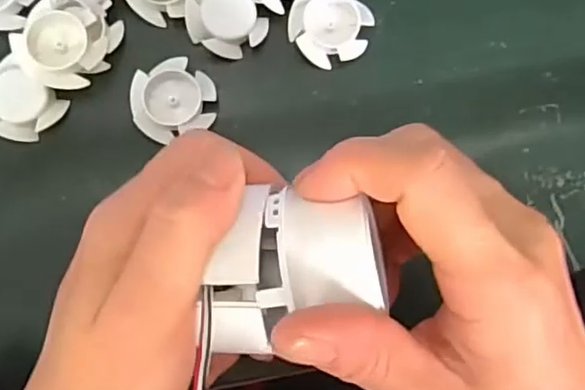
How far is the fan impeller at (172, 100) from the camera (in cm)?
29.7
